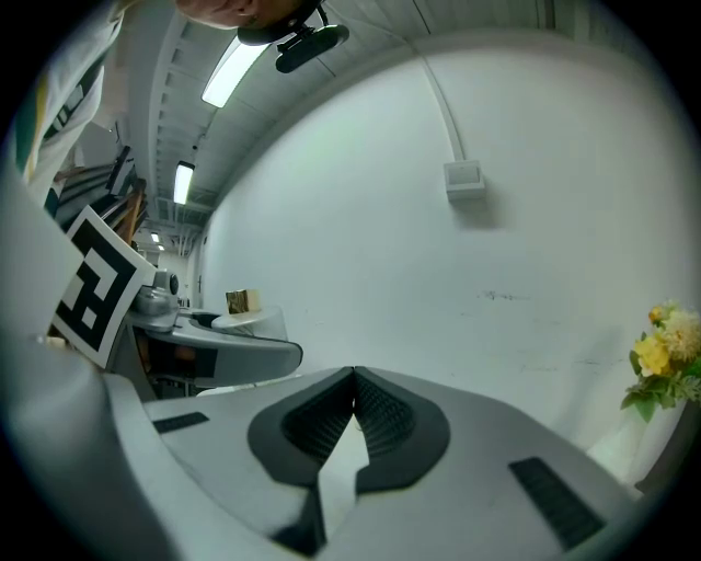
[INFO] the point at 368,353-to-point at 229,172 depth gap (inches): 44.0
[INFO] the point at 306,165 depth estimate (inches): 24.9
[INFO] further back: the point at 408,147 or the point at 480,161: point at 408,147
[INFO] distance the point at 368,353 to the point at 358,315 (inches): 4.4
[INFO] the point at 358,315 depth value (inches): 18.1
